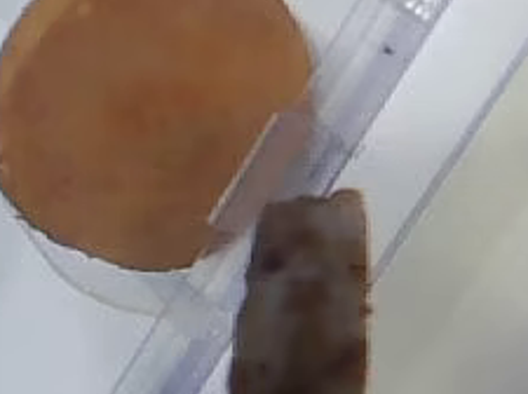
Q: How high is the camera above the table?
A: 25.1 centimetres
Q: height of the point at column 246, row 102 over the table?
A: 3.4 centimetres
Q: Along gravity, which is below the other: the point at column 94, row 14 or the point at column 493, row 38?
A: the point at column 493, row 38
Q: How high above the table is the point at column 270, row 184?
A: 1.8 centimetres
